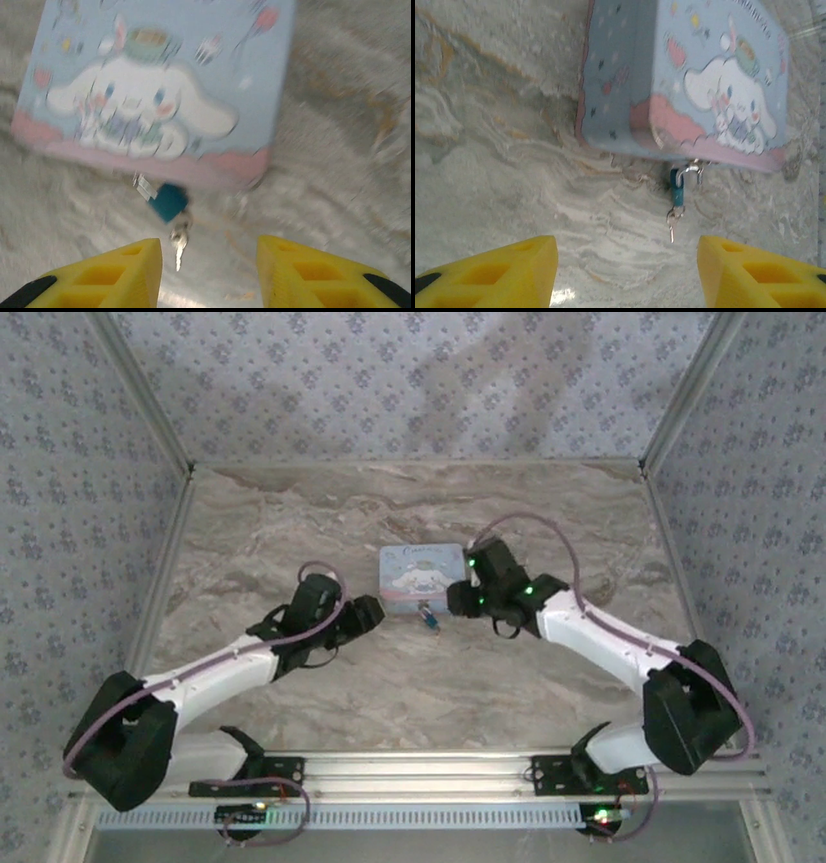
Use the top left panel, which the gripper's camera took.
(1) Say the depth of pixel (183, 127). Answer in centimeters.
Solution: The depth is 13.9 cm.
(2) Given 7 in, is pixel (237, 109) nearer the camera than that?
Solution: Yes.
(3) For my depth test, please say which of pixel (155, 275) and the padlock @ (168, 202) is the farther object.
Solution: Probably the padlock @ (168, 202).
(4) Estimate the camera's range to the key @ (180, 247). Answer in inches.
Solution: Maybe 8.1 in.
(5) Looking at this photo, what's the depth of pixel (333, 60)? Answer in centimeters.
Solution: 19.7 cm or so.
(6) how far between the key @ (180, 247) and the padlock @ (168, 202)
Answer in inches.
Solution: About 1.6 in.
